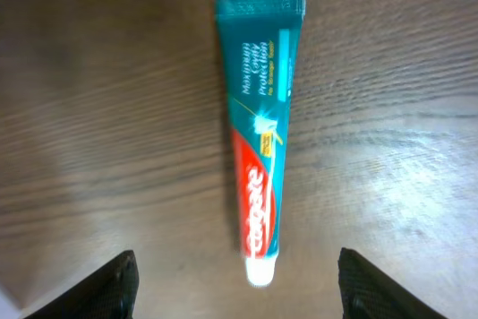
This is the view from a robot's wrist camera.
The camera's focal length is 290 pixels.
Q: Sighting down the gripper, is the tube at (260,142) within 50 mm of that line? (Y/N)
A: Y
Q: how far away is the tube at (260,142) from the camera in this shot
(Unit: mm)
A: 127
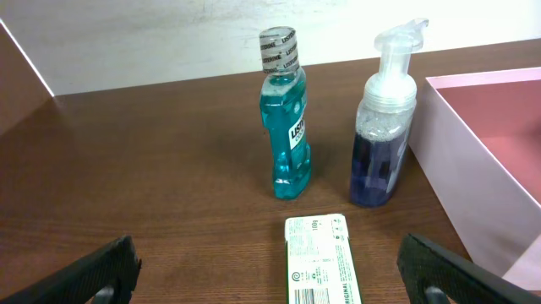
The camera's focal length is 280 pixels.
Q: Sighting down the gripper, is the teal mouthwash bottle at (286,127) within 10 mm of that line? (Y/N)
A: N
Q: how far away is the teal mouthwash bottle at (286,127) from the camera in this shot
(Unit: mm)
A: 253
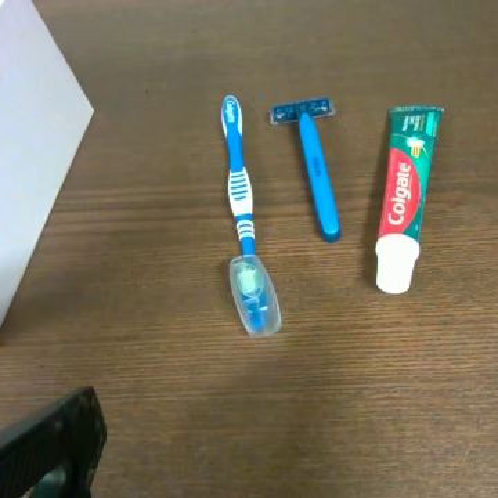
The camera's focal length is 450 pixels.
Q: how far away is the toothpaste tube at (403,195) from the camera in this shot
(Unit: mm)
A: 236
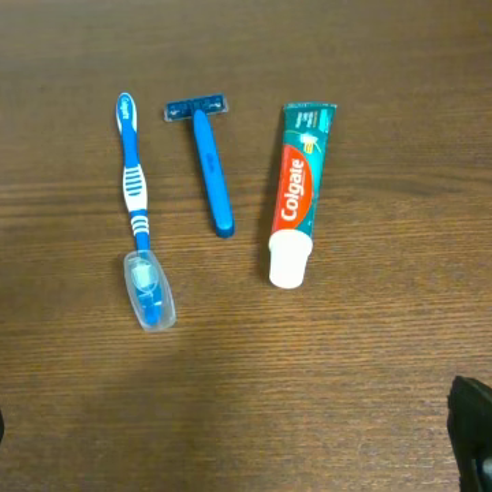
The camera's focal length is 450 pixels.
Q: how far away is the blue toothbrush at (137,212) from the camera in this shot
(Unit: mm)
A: 250
